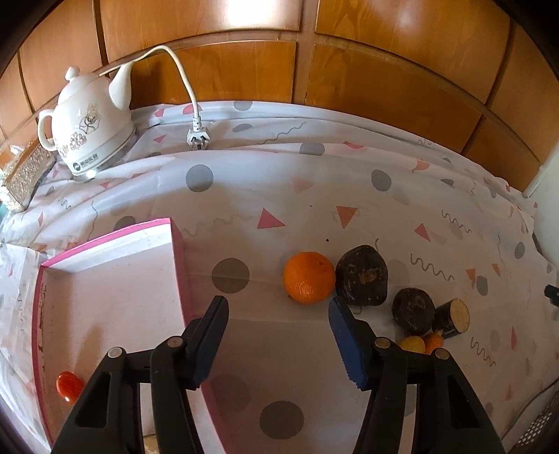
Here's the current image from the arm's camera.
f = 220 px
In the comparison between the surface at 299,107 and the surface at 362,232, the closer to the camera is the surface at 362,232.
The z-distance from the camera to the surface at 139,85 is 259 millimeters.
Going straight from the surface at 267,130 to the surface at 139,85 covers 282 millimeters.
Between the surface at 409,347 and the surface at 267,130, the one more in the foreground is the surface at 409,347.
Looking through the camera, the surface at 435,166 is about 242 millimeters away.
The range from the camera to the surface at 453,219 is 237 millimeters.
